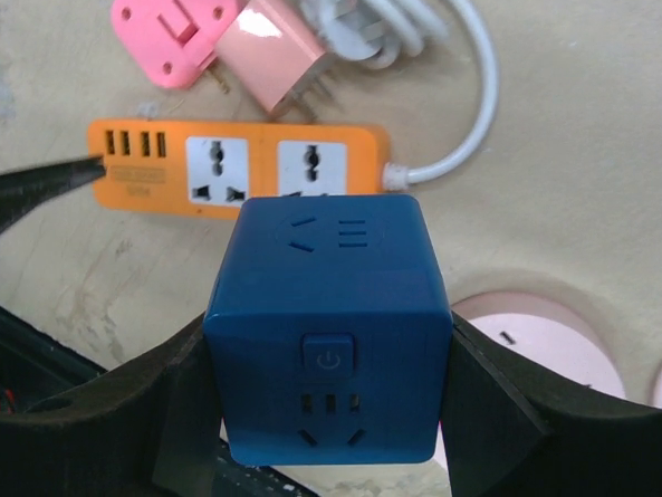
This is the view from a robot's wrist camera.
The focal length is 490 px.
**Question:** Suppose someone stood far beyond both objects, looking straight back toward the camera. Which would be farther from them, the square adapter @ (327, 318) or the pink adapter @ (176, 6)?
**Answer:** the square adapter

**Question:** Would the square adapter @ (327, 318) lead if the pink adapter @ (176, 6) and the square adapter @ (327, 318) got reeled in toward the camera together?
**Answer:** yes

**Question:** To drag the pink adapter @ (176, 6) toward the middle of the image, which side of it do you hold, right or left?
**Answer:** right

**Question:** Does a tool sliding straight from the square adapter @ (327, 318) to the pink adapter @ (176, 6) move toward the image's right edge?
**Answer:** no

**Question:** If this photo were flipped vertically, top to bottom, would the power strip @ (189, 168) be on the right or left side of the square adapter @ (327, 318)?
**Answer:** left

**Question:** In a list sorted by increasing x-coordinate, would an object exactly at the image centre come after or before the power strip?
**Answer:** after

